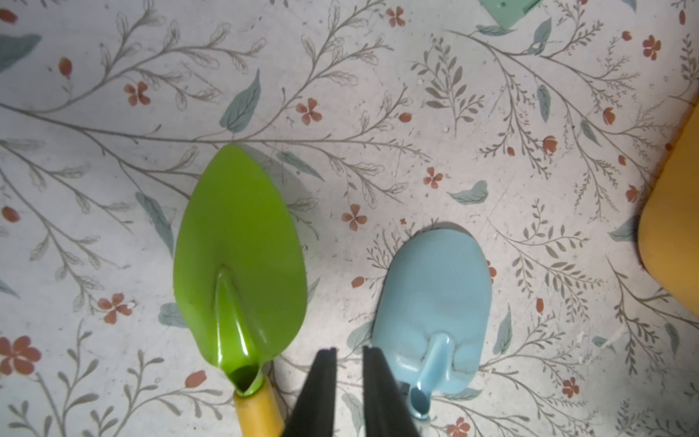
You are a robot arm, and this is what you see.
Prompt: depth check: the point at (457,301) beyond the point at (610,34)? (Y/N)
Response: N

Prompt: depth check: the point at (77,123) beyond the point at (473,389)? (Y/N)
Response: N

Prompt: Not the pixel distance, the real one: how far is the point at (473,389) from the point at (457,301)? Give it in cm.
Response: 6.4 cm

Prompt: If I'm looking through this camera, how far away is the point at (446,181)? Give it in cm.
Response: 16.7 cm

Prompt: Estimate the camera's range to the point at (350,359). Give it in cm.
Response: 16.0 cm

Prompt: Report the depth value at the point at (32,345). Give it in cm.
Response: 12.7 cm

